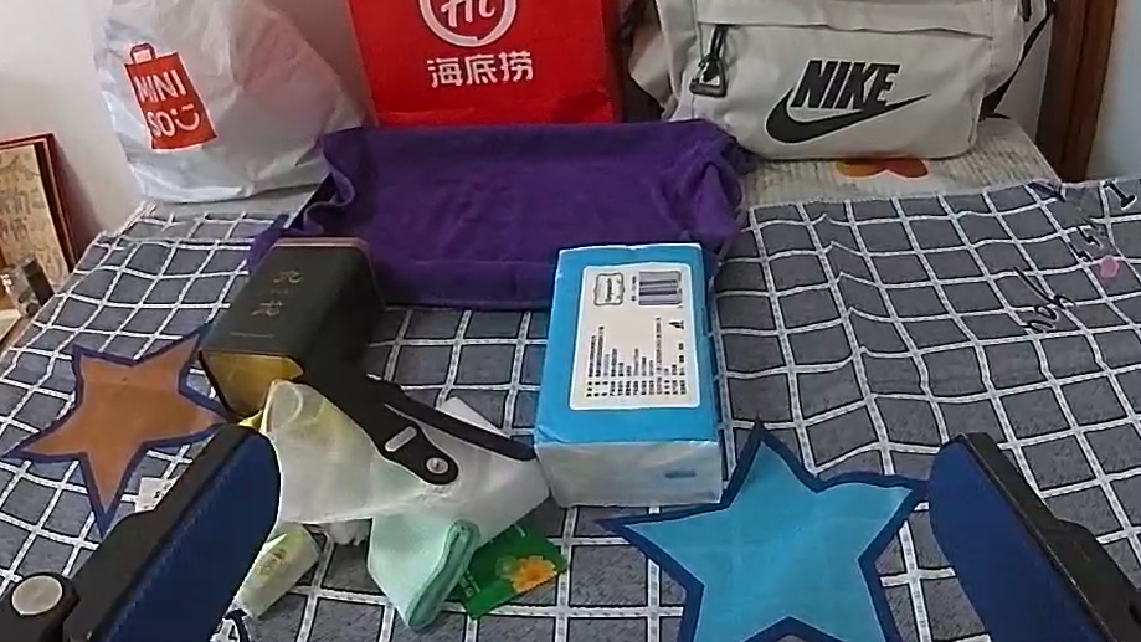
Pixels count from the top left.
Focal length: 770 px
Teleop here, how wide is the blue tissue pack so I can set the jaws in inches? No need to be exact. 3
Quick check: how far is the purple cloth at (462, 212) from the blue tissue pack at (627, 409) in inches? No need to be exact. 12
